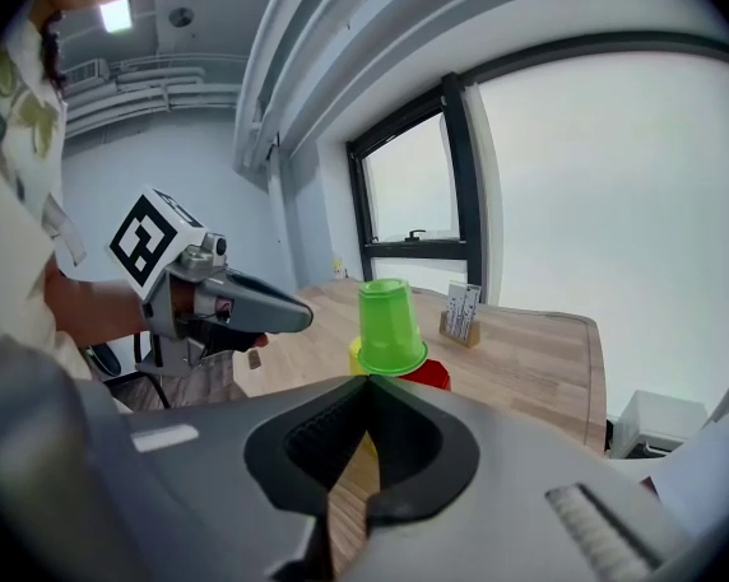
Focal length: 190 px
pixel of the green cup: column 388, row 327
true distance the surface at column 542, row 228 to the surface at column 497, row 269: 0.29 m
